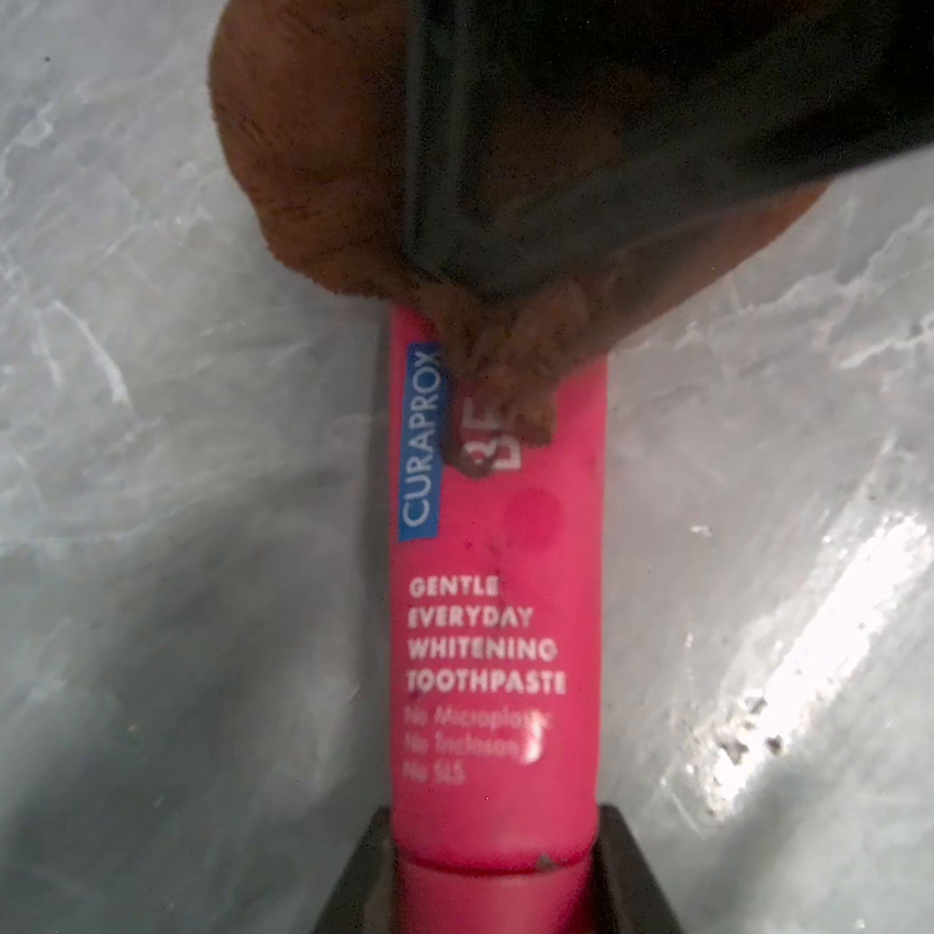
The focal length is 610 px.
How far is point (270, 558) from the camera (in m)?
0.115
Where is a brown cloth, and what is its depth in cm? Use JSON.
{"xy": [315, 151], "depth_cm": 9.1}
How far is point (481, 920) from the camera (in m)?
0.082
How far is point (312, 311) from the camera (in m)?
0.122
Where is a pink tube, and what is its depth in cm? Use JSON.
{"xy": [496, 542], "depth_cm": 9.1}
